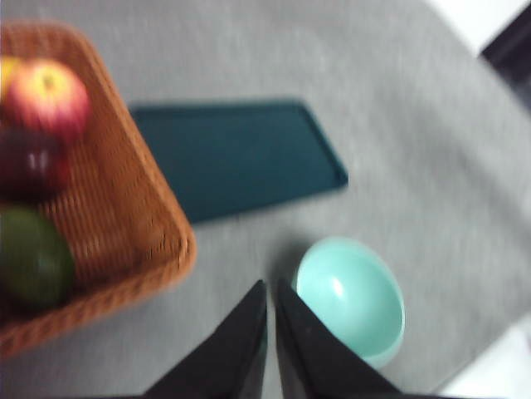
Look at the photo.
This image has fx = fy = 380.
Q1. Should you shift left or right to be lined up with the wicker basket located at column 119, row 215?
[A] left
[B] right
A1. [A]

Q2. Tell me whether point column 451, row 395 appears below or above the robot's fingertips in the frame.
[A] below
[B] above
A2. [A]

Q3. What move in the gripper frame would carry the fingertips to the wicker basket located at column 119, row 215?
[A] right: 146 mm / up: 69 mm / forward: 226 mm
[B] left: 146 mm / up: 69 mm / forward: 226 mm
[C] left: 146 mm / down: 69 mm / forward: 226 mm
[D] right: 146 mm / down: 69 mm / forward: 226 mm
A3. [C]

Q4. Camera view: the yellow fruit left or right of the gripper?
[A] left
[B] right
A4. [A]

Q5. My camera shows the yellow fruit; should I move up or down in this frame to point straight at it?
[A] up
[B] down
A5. [A]

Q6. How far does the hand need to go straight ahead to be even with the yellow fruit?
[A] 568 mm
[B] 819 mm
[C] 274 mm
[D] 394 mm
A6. [C]

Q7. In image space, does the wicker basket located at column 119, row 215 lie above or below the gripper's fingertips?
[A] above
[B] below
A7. [A]

